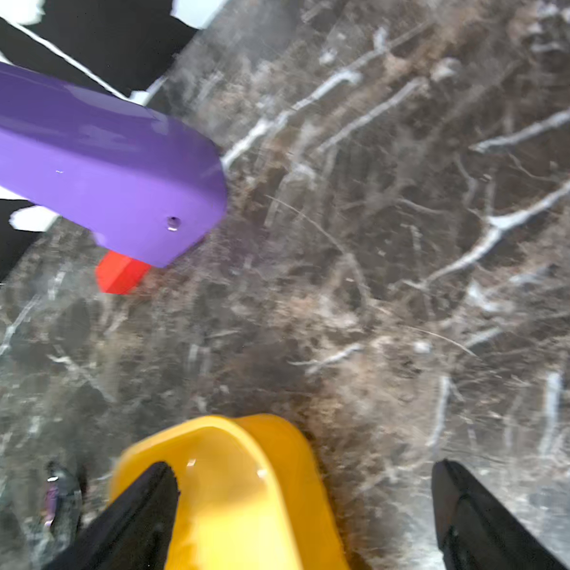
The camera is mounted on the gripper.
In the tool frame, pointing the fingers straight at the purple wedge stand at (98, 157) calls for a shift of 0.138 metres to the left and 0.064 metres up.
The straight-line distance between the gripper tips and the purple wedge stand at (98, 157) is 0.226 metres.
